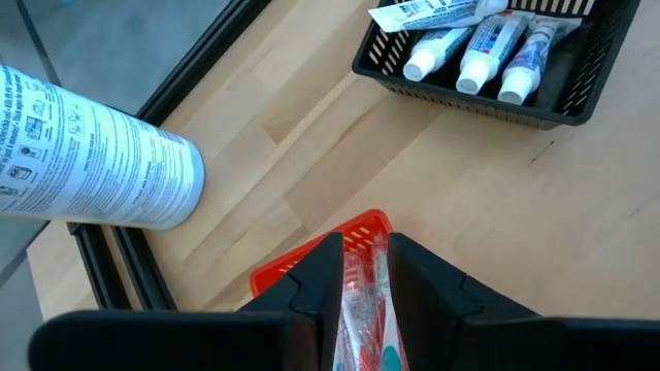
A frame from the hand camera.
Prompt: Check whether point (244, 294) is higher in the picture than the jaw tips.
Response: No

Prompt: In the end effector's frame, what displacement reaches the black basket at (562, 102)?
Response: 150 millimeters to the right, then 33 millimeters up, then 142 millimeters forward

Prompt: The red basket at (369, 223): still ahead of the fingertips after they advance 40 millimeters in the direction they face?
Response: Yes

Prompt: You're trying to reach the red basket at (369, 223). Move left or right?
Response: Right

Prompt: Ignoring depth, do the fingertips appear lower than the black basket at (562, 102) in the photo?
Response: Yes

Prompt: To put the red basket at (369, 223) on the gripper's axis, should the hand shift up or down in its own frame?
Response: Down

